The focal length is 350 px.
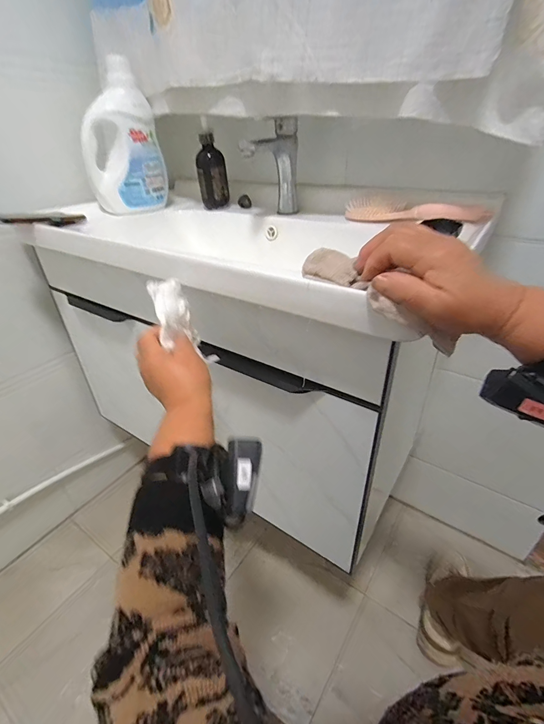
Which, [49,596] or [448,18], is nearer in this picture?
[448,18]

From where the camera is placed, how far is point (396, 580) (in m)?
0.854

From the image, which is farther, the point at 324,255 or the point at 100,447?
the point at 100,447

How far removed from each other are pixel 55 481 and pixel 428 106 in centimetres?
120.0

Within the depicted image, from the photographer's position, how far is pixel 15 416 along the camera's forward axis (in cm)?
92.6

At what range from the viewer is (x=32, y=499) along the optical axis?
0.985 metres

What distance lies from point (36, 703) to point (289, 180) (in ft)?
3.799

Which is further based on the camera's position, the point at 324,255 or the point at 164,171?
the point at 164,171

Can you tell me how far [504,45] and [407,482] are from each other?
3.062 feet

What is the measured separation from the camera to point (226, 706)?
0.609ft

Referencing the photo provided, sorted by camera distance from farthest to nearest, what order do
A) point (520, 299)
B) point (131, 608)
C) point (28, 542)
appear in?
point (28, 542) → point (520, 299) → point (131, 608)

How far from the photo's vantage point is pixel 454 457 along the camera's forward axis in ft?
2.921

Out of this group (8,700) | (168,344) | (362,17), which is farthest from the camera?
(8,700)

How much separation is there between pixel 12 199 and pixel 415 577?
50.73 inches

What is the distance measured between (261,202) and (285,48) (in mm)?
331

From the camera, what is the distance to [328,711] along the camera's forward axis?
67.5 centimetres

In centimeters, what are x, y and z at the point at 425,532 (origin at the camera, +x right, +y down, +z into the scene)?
(43.0, 47.8, 97.1)

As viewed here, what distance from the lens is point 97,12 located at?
668 mm

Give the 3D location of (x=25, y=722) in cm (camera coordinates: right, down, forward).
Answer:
(-46.5, 68.1, 65.2)

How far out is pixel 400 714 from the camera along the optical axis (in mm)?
253

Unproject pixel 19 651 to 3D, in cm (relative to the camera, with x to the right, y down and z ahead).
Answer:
(-53.7, 61.7, 73.6)

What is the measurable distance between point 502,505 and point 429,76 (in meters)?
0.915

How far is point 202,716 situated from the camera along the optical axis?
0.180m
